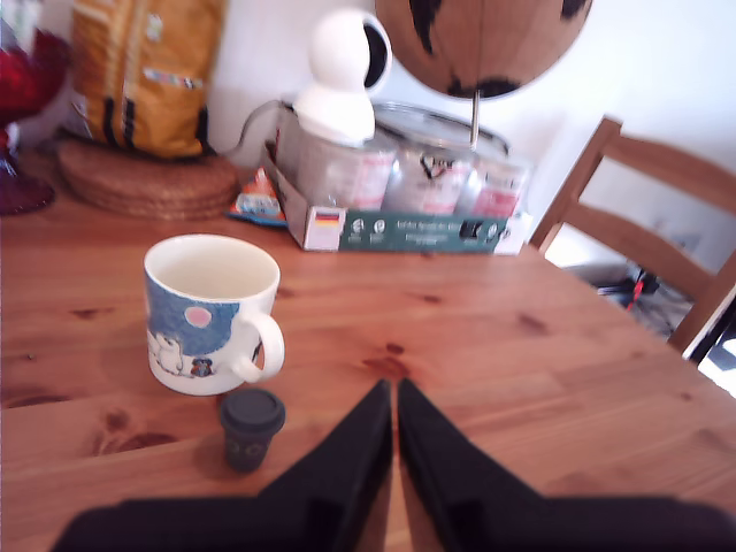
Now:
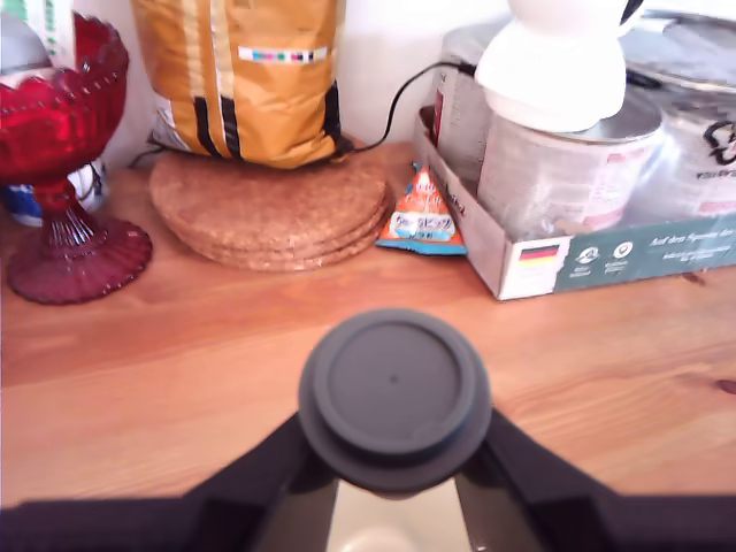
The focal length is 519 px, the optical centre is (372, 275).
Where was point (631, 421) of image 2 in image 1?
[368, 305]
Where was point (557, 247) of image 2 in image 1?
[338, 215]
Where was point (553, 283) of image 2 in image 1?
[338, 242]
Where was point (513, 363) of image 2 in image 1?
[305, 277]
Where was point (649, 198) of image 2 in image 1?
[395, 199]
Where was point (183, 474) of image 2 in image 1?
[77, 298]
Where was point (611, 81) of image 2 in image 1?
[365, 119]
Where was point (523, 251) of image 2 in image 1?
[317, 214]
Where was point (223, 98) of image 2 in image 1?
[127, 100]
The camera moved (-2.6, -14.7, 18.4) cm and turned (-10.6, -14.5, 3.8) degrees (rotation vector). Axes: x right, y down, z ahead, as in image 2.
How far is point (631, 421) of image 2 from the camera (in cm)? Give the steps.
In image 1: (368, 305)
Lens distortion: small
With the camera's turn undone = (368, 305) rotated by (10.6, 14.5, -3.8) degrees = (501, 203)
Disparity in y = 203 − 421 = -218 px
Pixels from centre = 203 − 275 = -72 px
Depth = (focal length × move down − pixels from centre × move ahead) / disparity = (519 × (-14.7) − (-72) × 18.4) / (-218) = (-7629.3 − (-1324.8)) / (-218) = -6304.5 / (-218) = 28.9 cm
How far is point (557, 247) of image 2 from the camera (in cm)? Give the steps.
In image 1: (338, 215)
Lens distortion: small
With the camera's turn undone = (338, 215) rotated by (10.6, 14.5, -3.8) degrees = (465, 110)
Disparity in y = 110 − 247 = -137 px
Pixels from centre = 110 − 275 = -165 px
Depth = (focal length × move down − pixels from centre × move ahead) / disparity = (519 × (-14.7) − (-165) × 18.4) / (-137) = (-7629.3 − (-3036)) / (-137) = -4593.3 / (-137) = 33.5 cm
